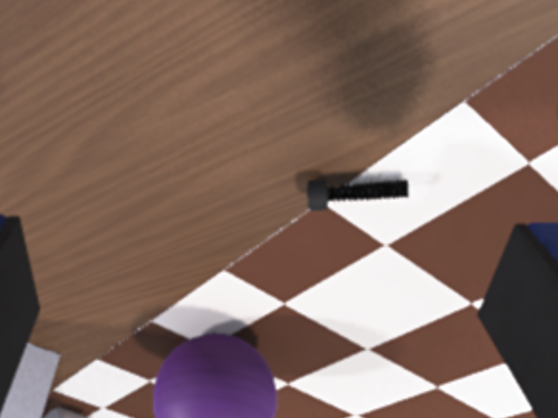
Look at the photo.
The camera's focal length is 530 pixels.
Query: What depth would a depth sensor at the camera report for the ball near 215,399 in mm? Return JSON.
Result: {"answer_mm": 160}
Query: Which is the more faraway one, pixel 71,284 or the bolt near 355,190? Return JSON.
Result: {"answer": "pixel 71,284"}
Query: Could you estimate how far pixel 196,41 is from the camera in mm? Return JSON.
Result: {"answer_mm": 109}
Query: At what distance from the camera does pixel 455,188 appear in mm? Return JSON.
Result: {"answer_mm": 139}
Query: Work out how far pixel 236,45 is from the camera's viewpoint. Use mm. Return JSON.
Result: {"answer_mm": 109}
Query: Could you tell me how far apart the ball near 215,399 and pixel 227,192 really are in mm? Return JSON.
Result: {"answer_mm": 66}
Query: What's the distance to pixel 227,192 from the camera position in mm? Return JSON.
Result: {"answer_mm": 140}
